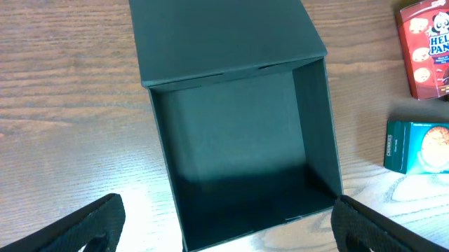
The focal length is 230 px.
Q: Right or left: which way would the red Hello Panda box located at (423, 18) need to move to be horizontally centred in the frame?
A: left
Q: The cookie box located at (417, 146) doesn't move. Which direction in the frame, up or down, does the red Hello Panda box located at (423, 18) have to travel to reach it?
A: down
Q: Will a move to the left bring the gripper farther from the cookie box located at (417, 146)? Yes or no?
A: yes
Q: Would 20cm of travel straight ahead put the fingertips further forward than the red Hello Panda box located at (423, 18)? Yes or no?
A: no
